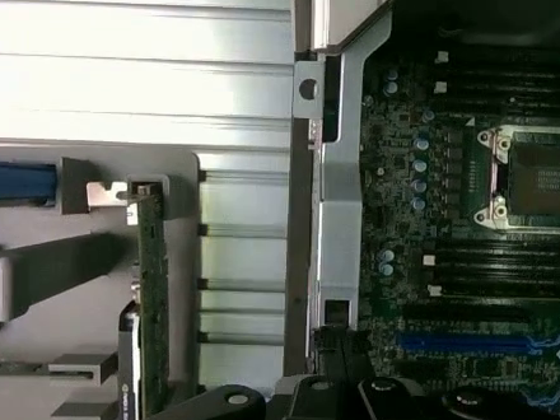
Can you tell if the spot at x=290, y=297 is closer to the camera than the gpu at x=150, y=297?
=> no
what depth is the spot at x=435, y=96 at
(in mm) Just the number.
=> 337
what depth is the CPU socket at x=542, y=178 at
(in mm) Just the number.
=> 338
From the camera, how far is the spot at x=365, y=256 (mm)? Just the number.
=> 348
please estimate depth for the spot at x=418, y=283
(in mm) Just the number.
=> 347
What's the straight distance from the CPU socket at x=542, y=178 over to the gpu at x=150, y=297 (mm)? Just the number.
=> 273
